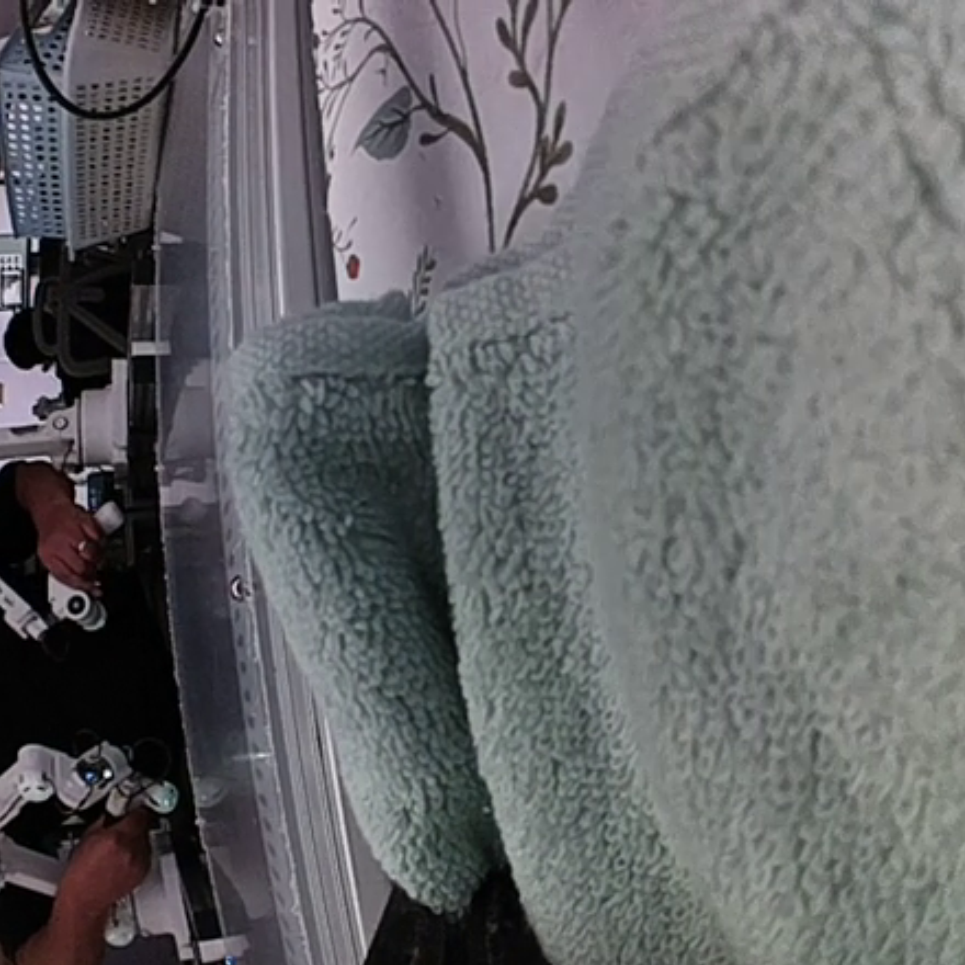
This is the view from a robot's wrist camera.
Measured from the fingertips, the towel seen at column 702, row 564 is 6.3 centimetres away.
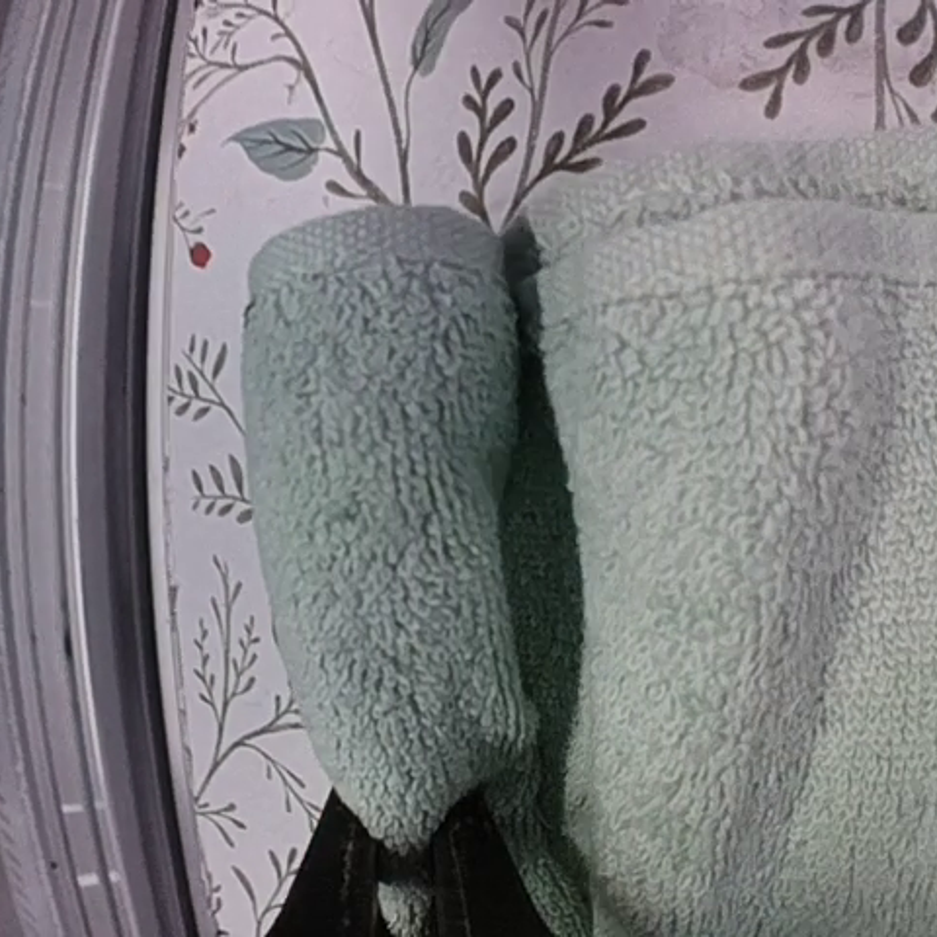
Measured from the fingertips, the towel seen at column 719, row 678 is 5.6 centimetres away.
